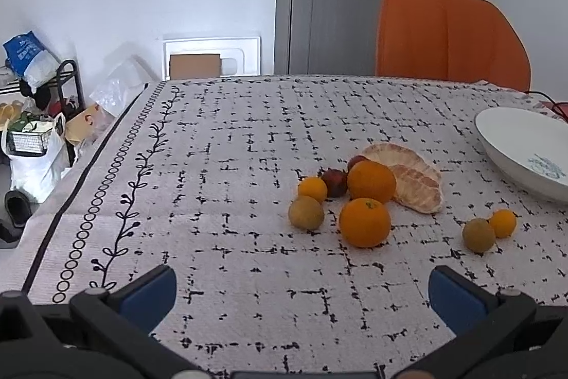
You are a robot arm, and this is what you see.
Prompt: What is the distance between the camera and the brownish-yellow round fruit at pixel x=306, y=214?
Response: 29.4 cm.

Prompt: What is the distance between the camera and the white plate at pixel x=546, y=156?
Response: 42.6 cm.

Prompt: Measure how far the white plate at pixel x=546, y=156 and the brownish-yellow round fruit at pixel x=306, y=214 are from each other.
Response: 34.5 cm.

Prompt: How broad is the brownish-yellow round fruit at pixel x=306, y=214?
Response: 2.8 cm.

